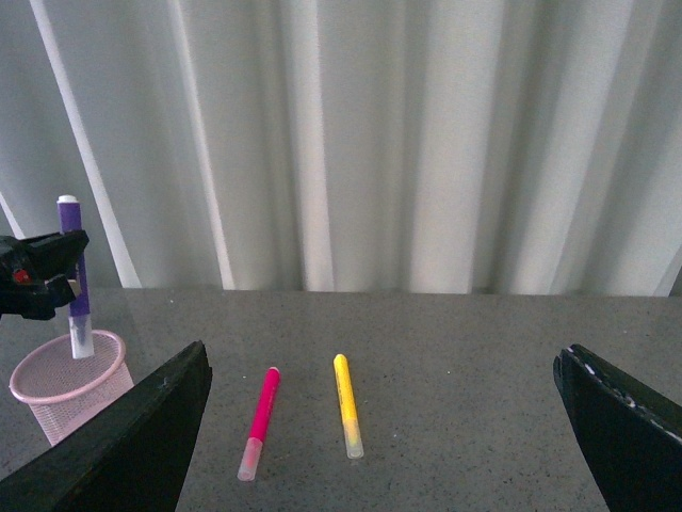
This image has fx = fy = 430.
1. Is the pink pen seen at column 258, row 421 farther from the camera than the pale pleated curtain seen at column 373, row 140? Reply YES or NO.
NO
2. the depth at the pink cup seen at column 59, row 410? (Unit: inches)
12.9 in
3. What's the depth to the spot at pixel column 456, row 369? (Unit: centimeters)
49.9 cm
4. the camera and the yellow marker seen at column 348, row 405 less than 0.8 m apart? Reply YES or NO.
YES
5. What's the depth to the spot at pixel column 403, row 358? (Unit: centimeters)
51.8 cm
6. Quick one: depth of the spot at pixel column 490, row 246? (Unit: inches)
25.6 in
